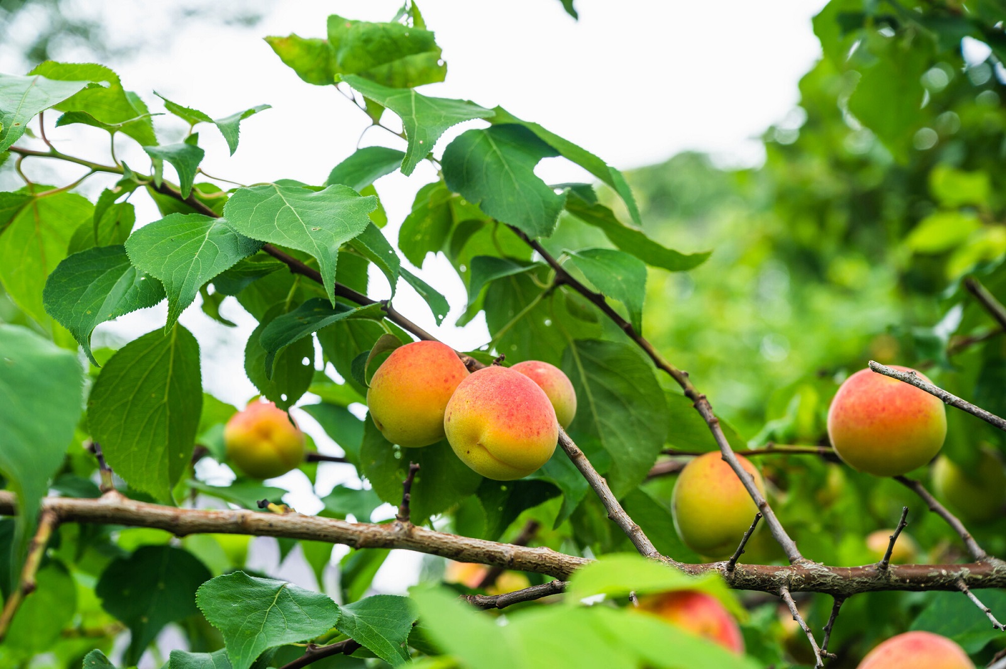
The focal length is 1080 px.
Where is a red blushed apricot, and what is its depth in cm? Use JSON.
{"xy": [885, 424], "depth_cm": 42.1}
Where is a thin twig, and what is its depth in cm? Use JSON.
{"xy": [688, 392], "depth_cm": 42.7}
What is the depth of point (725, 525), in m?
0.441
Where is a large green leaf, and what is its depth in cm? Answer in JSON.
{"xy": [148, 410], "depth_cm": 41.9}
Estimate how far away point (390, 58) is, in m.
0.441
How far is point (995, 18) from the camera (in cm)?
56.9
